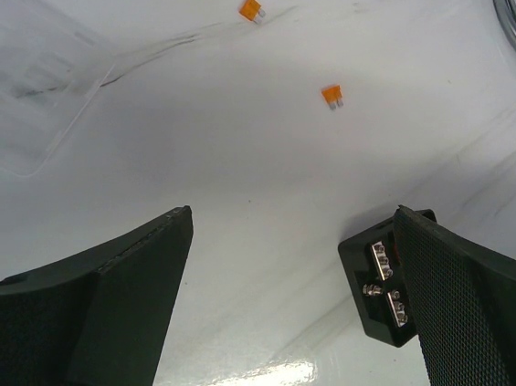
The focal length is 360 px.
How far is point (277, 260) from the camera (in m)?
0.269
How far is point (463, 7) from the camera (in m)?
0.447
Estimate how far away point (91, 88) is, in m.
0.227
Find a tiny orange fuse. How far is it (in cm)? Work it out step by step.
Pixel: (250, 9)
Edge pixels: (244, 4), (263, 16)
Apparent size = √((263 − 244)² + (16 − 4)²) = 22 px
Real size ≈ 1.8 cm
Depth = focal length × real size / apparent size = 360 × 1.8 / 22 = 29.5 cm
